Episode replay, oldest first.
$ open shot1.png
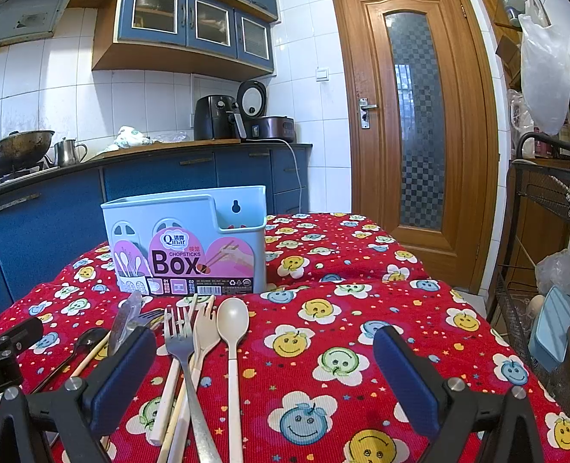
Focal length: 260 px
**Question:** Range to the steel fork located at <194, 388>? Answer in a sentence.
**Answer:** Measured from the camera, the steel fork located at <194, 388> is 13.9 cm away.

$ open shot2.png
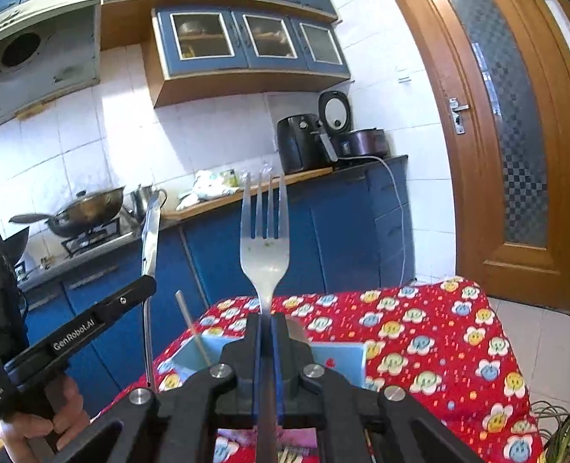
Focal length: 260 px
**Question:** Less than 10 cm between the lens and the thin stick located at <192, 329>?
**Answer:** no

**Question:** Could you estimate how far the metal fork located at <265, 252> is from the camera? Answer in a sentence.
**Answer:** From the viewpoint of this photo, the metal fork located at <265, 252> is 13.8 cm away.

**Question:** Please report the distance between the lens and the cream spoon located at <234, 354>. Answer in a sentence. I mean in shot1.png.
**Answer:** The photo places the cream spoon located at <234, 354> at a depth of 16.7 cm.

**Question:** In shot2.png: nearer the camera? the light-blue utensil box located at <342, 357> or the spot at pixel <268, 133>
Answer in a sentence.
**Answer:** Out of the light-blue utensil box located at <342, 357> and the spot at pixel <268, 133>, closest to the camera is the light-blue utensil box located at <342, 357>.

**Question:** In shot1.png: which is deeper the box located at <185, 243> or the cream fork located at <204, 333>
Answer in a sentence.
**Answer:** Seen from the camera, of the box located at <185, 243> and the cream fork located at <204, 333> the further one is the box.

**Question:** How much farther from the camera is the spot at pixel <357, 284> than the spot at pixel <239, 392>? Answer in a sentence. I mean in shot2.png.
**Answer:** The distance from the camera to the spot at pixel <357, 284> minus the distance to the spot at pixel <239, 392> comes out to 111.5 cm.

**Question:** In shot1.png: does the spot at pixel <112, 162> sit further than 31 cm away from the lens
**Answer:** yes

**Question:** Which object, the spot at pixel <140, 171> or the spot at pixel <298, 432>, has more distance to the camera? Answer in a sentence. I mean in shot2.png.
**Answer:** In terms of distance to the camera, between the spot at pixel <140, 171> and the spot at pixel <298, 432> the larger belongs to the spot at pixel <140, 171>.

